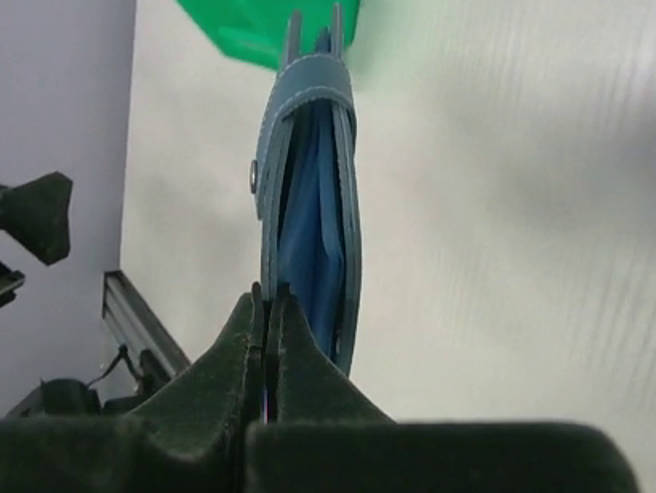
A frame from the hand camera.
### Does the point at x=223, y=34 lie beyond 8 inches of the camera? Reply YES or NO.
YES.

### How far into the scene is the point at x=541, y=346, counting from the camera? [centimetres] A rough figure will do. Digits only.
26

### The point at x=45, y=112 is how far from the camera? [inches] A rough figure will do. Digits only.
29

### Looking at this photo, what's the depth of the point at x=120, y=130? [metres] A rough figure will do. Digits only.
0.80

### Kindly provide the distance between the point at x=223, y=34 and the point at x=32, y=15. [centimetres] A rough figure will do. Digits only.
42

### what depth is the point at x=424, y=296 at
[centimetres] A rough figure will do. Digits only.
32

